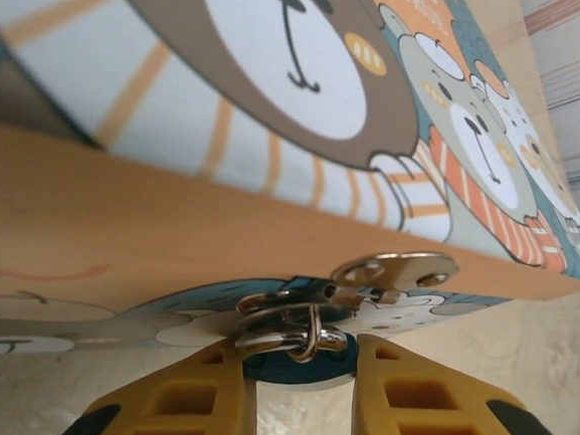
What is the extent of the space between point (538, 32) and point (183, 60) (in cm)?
65.0

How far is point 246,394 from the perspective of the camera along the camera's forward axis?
7.1 cm

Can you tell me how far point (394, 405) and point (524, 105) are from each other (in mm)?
442

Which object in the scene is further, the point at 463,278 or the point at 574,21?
the point at 574,21

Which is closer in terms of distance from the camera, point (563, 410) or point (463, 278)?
point (463, 278)

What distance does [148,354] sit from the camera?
0.121 meters

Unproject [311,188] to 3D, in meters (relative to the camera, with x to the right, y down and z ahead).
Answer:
(0.002, -0.003, 0.036)

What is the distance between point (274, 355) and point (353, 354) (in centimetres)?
1.6

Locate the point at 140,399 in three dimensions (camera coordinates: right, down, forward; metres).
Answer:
(-0.025, 0.031, 0.066)

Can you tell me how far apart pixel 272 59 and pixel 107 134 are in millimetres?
20

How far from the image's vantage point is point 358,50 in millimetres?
52

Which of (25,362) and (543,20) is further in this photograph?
(543,20)

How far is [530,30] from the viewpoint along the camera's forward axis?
0.530 m

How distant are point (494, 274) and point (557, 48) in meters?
0.603

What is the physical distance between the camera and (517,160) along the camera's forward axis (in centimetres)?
7.9

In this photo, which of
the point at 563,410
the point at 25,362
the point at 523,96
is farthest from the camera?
the point at 523,96

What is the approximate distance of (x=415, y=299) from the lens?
78mm

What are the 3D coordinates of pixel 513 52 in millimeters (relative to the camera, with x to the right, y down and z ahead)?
(246, -181, 421)

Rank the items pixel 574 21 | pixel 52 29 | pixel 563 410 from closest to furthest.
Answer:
pixel 52 29 < pixel 563 410 < pixel 574 21

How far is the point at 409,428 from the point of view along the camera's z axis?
0.187 ft

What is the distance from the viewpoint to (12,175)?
0.096 feet

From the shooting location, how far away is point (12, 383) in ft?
0.324

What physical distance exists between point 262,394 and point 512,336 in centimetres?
29.0
